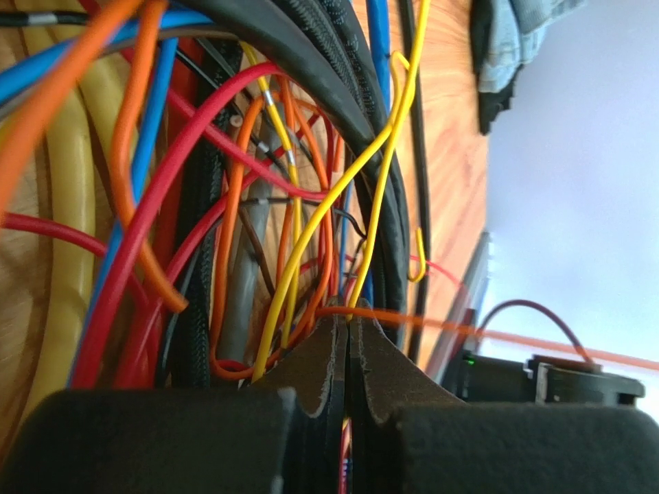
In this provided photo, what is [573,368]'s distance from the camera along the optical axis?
376 millimetres

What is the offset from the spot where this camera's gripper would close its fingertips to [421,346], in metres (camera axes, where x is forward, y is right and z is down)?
(0.171, 0.061, 0.052)

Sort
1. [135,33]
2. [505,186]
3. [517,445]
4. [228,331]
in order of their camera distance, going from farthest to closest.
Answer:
[505,186], [228,331], [135,33], [517,445]

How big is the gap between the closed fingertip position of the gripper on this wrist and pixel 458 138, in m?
0.280

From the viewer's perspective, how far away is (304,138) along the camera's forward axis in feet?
0.461

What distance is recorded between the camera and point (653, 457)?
0.029 meters

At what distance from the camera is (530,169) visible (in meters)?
0.616

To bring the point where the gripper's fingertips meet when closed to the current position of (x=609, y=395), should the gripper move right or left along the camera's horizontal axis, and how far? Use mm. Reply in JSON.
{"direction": "right", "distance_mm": 220}

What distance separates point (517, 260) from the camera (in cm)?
67.9

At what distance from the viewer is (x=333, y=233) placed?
0.144m

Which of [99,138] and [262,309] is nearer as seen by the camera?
[99,138]

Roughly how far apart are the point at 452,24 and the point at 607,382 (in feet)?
1.017

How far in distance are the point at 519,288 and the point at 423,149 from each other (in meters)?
0.518

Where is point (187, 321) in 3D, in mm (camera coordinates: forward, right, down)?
(98, -31, 16)

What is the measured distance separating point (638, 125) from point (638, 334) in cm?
30.9

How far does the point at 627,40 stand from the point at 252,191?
0.590 meters

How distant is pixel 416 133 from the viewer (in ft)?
0.830

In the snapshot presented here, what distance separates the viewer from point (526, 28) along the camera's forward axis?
41.7 cm

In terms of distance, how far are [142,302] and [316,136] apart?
0.083 metres

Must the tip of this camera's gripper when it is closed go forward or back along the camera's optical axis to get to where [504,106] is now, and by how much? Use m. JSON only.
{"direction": "forward", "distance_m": 0.420}

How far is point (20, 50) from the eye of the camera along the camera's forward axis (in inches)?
2.65

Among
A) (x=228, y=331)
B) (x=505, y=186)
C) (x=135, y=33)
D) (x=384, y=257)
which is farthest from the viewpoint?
(x=505, y=186)

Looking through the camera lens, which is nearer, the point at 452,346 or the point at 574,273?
the point at 452,346

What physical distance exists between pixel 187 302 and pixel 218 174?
0.029 meters

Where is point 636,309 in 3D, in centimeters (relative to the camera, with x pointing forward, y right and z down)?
(62.5, 44.8, 9.1)

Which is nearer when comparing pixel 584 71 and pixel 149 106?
pixel 149 106

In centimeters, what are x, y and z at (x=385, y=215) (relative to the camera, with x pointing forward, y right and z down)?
(13.3, 1.7, -0.9)
